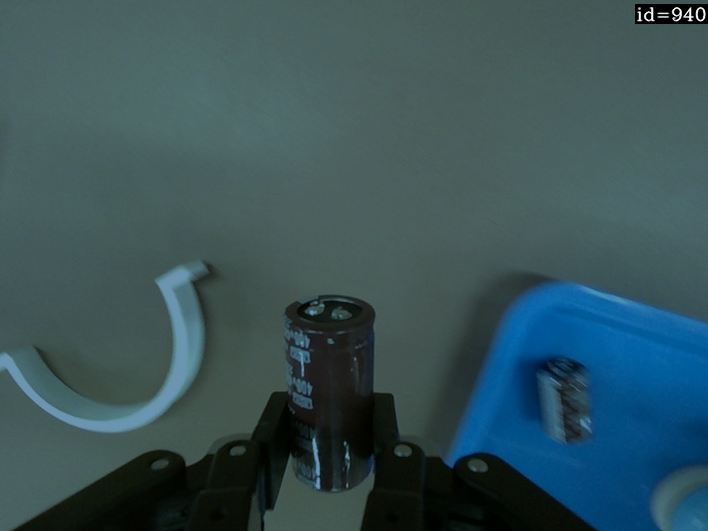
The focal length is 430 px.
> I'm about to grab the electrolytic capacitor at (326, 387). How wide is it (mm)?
28
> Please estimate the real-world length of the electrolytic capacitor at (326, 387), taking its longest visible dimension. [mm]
66
